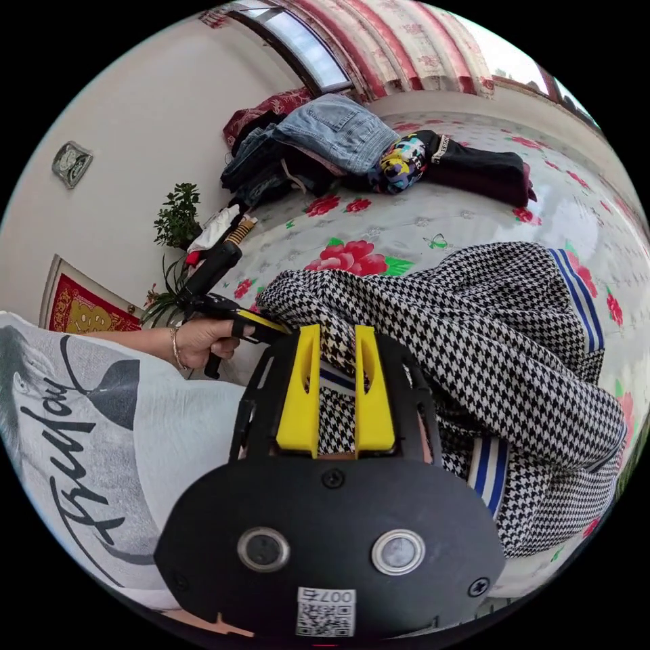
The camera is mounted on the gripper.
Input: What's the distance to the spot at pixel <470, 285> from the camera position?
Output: That's 25.0cm.
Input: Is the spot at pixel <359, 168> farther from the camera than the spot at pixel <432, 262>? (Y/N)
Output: Y
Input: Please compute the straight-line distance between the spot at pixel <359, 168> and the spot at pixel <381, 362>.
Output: The distance is about 68.3cm.
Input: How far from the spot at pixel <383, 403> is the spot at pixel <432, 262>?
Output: Around 35.0cm, point to point.
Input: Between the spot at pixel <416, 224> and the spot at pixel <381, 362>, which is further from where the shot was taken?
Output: The spot at pixel <416, 224> is farther.
